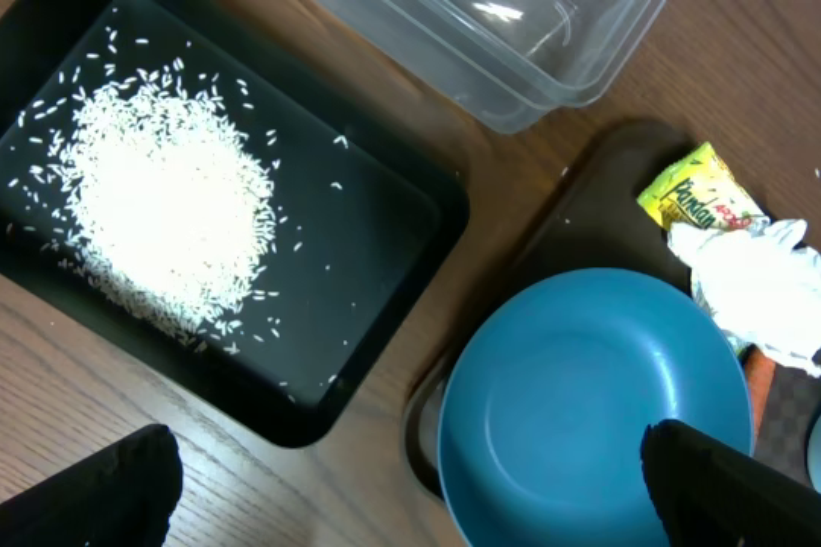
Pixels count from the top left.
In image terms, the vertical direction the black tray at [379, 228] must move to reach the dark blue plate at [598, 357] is down.
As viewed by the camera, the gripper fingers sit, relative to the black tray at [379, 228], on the right.
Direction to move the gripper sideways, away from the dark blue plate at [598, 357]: left.
